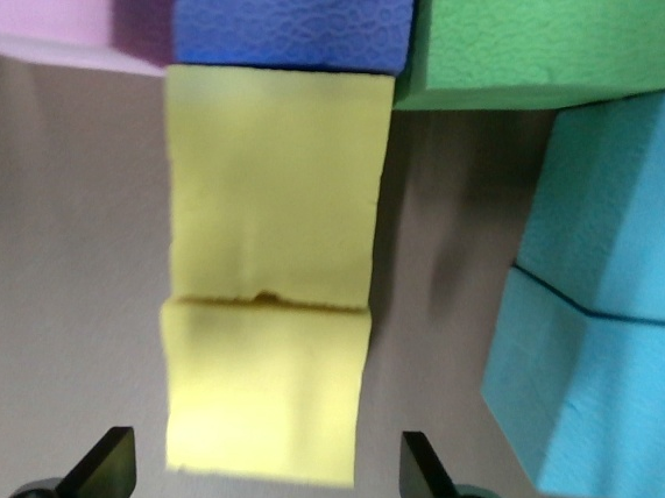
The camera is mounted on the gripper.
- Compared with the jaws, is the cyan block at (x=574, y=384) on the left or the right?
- Right.
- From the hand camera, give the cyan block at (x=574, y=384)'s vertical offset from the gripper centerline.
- 36 millimetres up.
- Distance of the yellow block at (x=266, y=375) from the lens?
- 137 millimetres.
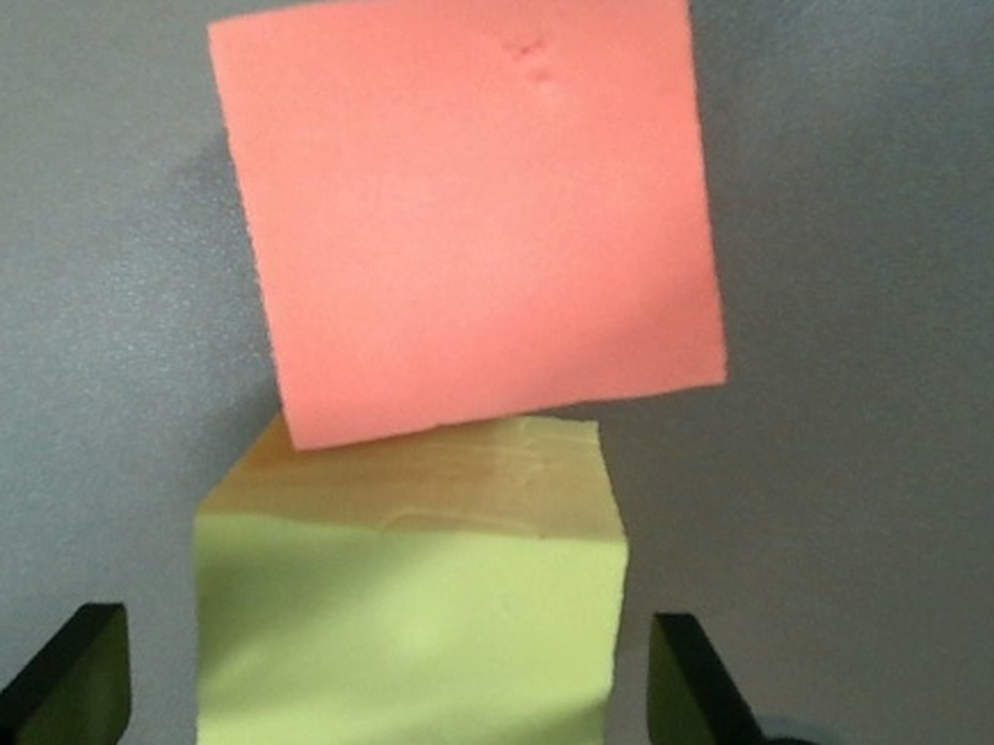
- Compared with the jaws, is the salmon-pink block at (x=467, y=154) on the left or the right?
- Right.
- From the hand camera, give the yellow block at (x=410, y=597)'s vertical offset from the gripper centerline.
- 25 millimetres up.
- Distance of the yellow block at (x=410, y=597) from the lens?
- 130 millimetres.
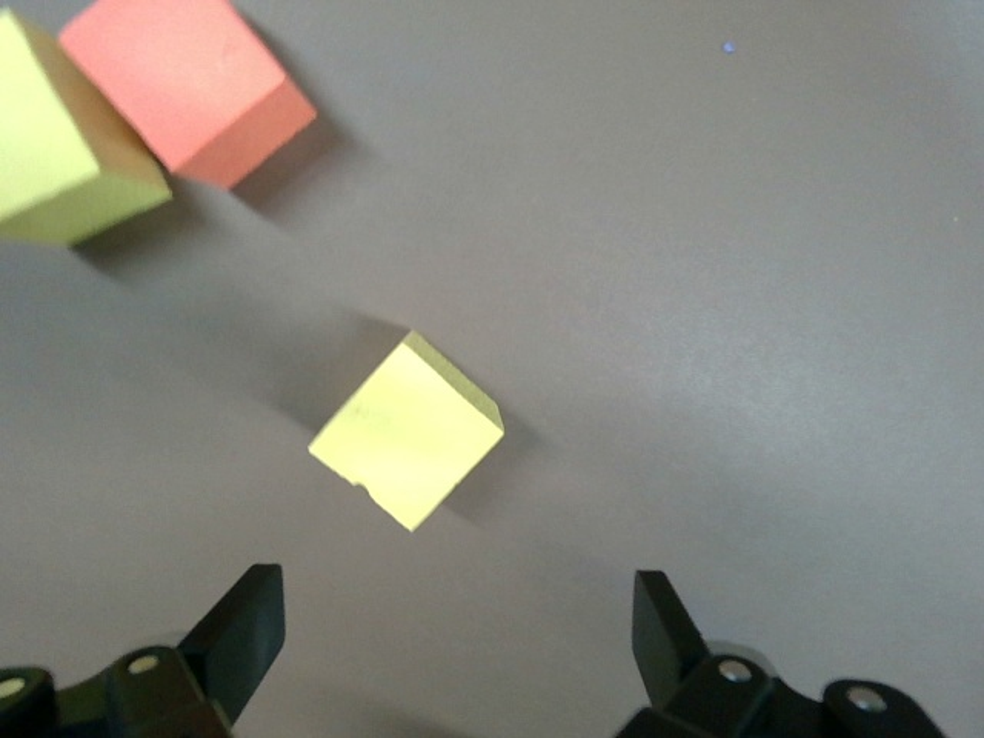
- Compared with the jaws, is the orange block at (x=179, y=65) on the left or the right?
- Left.
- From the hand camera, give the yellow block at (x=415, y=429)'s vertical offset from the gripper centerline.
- 31 millimetres up.
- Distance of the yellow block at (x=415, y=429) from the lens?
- 258 millimetres.
